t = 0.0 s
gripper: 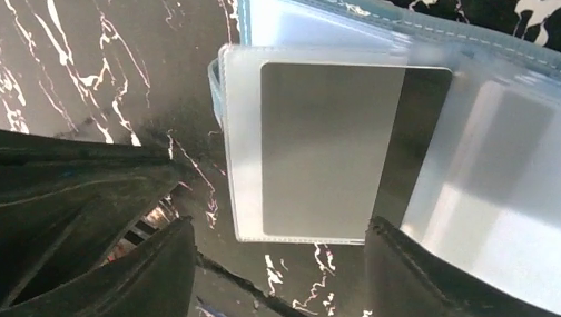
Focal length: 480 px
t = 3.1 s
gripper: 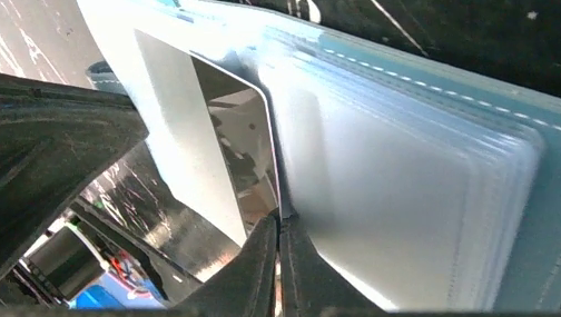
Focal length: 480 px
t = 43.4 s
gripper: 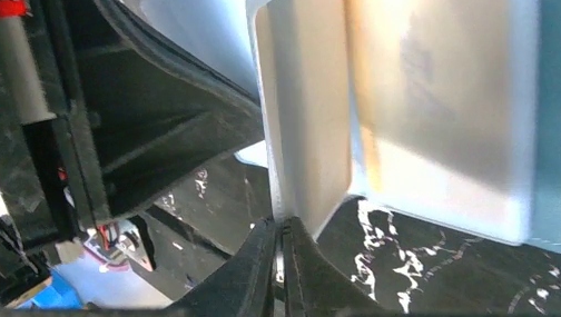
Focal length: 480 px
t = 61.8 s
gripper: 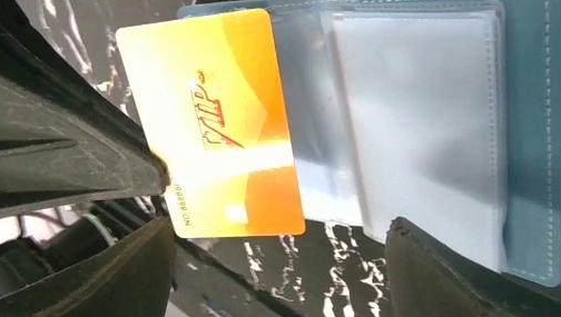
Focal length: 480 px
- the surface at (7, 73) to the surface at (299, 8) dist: 10.3 centimeters
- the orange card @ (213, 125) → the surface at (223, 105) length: 0.9 centimeters
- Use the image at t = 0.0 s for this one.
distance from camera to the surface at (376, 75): 13.7 centimeters
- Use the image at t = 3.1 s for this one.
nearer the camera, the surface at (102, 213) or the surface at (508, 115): the surface at (508, 115)
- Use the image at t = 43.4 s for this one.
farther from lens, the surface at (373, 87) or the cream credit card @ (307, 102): the surface at (373, 87)
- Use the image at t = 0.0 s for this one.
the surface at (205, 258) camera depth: 35.5 centimeters
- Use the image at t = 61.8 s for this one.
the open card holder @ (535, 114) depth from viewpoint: 13.4 centimeters
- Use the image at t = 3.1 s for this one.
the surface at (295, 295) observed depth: 8.5 centimeters
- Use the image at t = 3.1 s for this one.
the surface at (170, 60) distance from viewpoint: 13.5 centimeters
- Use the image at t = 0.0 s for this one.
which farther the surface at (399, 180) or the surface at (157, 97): the surface at (157, 97)
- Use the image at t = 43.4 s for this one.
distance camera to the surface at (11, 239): 41.1 centimeters
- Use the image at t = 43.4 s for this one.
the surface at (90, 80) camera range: 14.7 centimeters
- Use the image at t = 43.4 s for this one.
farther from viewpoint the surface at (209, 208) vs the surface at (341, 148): the surface at (209, 208)
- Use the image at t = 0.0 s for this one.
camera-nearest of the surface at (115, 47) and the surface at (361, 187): the surface at (361, 187)
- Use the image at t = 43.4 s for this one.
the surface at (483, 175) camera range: 15.7 centimeters
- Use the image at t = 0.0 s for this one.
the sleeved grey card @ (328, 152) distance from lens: 15.9 centimeters
